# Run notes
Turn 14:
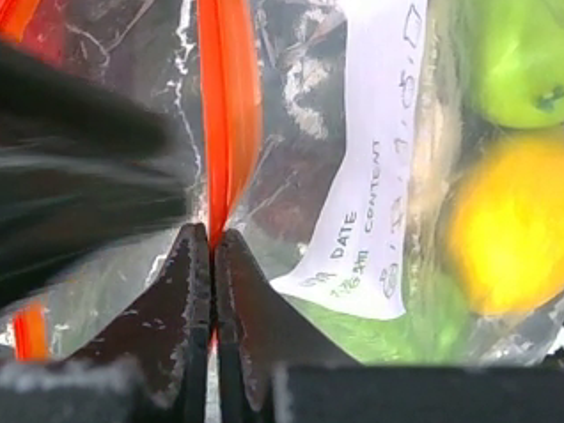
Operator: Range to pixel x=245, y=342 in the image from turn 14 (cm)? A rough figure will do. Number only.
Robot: 9
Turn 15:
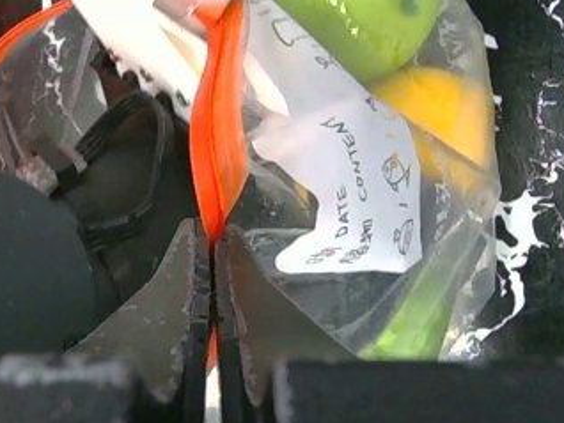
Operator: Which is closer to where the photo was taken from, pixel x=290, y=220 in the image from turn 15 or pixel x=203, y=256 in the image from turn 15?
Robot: pixel x=203, y=256 in the image from turn 15
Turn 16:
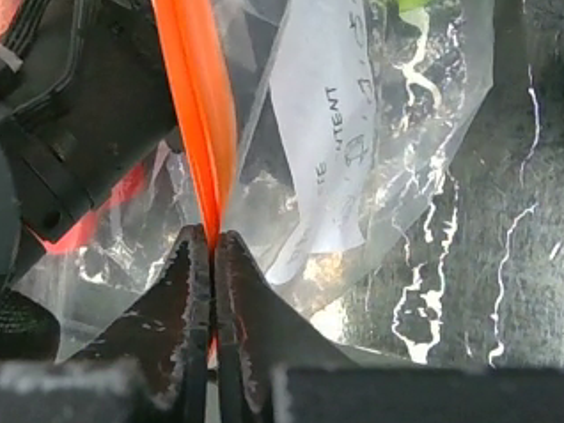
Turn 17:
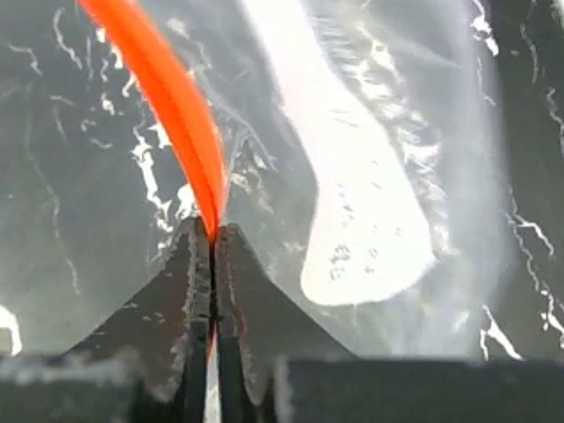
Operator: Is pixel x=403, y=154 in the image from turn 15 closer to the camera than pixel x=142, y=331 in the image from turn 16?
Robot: No
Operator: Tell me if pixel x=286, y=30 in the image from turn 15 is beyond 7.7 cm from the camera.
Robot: Yes
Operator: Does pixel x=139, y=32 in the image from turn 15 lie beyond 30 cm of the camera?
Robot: No
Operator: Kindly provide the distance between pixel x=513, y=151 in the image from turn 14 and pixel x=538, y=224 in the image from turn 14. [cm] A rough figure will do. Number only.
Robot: 3
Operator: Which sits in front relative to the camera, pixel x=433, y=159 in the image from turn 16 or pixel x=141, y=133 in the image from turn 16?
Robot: pixel x=141, y=133 in the image from turn 16
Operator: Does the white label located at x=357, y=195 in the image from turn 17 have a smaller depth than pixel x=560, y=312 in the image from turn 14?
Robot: No
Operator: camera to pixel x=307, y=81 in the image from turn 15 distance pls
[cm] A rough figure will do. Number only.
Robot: 18
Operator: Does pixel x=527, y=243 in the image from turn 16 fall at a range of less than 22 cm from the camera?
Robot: No
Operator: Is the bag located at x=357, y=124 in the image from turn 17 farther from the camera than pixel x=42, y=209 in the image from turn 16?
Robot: Yes
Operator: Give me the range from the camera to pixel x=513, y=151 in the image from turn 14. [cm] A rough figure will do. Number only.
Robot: 31
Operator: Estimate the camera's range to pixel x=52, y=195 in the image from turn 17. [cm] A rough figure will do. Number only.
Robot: 41
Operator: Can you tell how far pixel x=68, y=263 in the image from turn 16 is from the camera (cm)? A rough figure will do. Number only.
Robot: 45
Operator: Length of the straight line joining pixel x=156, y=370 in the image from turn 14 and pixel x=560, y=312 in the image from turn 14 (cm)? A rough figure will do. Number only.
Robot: 31
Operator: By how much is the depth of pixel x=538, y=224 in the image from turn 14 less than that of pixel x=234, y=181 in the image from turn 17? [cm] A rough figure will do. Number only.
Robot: 12
